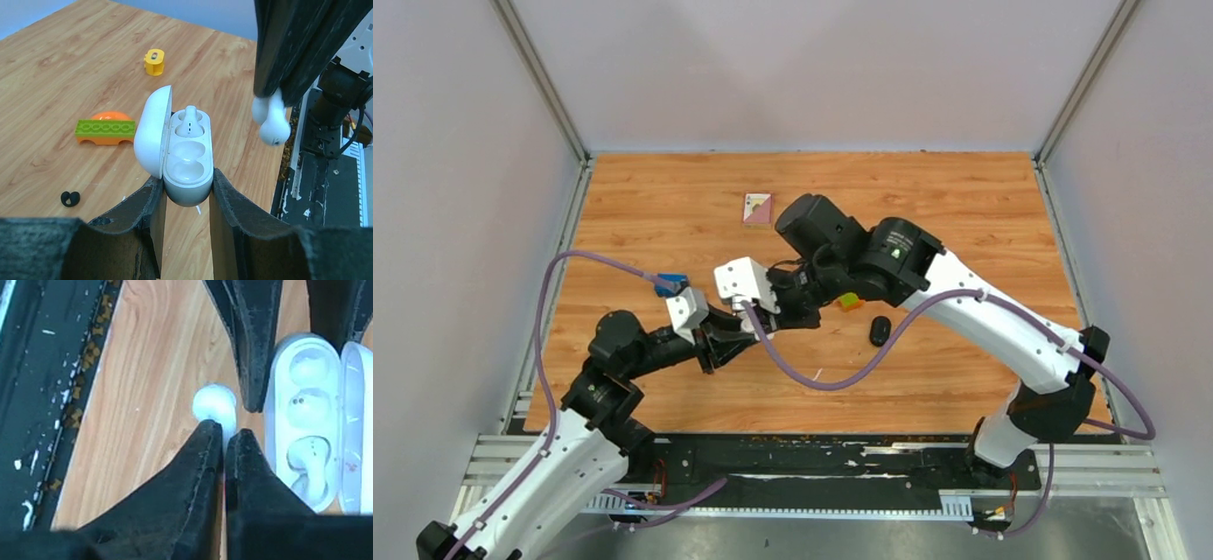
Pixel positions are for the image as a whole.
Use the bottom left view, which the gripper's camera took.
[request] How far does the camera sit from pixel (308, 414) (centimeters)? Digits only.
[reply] 18.2
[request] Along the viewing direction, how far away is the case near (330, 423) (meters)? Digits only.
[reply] 0.183
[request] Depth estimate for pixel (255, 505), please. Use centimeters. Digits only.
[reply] 9.0
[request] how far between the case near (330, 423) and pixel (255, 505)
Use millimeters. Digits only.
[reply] 102
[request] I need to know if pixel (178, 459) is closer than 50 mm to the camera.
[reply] No.
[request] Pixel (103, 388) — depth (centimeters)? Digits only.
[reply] 43.2
